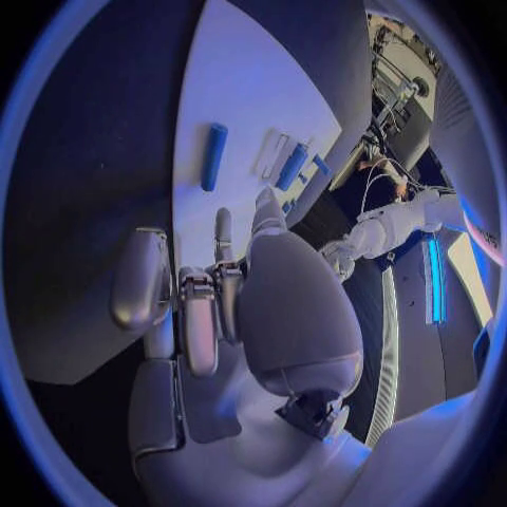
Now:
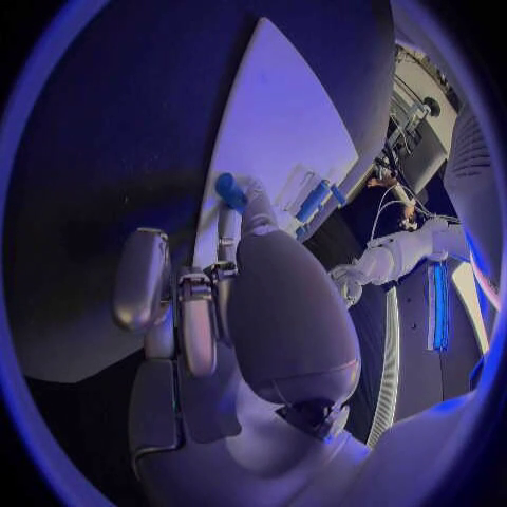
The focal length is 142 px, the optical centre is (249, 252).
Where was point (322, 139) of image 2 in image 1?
[295, 104]
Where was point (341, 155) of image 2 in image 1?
[322, 126]
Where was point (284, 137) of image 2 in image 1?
[251, 99]
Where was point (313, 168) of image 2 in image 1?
[288, 132]
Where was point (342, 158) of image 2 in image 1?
[323, 129]
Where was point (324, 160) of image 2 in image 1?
[301, 126]
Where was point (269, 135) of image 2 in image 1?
[235, 97]
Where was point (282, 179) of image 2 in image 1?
[256, 144]
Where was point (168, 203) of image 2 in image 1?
[142, 169]
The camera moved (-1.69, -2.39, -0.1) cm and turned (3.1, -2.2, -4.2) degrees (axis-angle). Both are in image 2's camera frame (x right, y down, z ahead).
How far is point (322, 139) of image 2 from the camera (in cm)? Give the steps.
In image 1: (295, 104)
Lens distortion: too large to triangulate
Estimated depth: about 13.7 cm
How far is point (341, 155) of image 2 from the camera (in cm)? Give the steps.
In image 1: (322, 126)
Lens distortion: too large to triangulate
Estimated depth: about 20.0 cm
